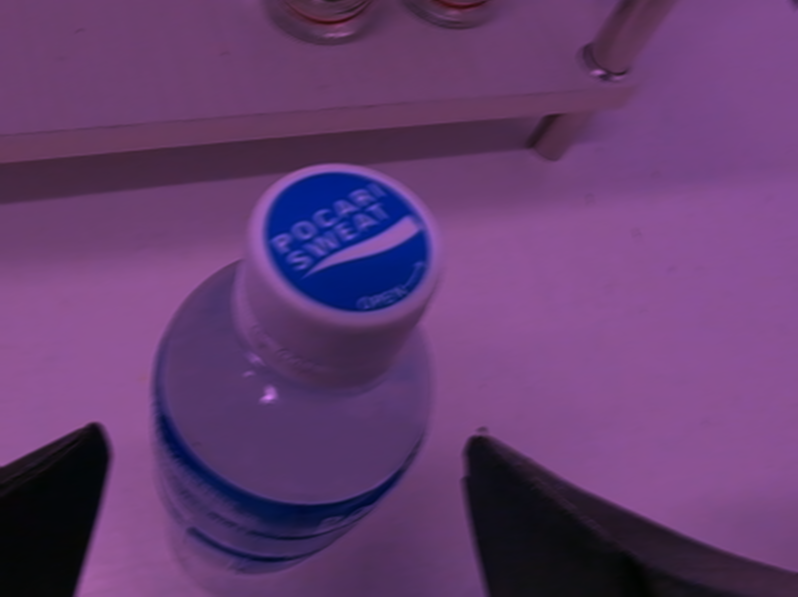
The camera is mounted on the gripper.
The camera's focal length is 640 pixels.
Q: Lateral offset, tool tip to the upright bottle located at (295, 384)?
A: 4 millimeters to the right
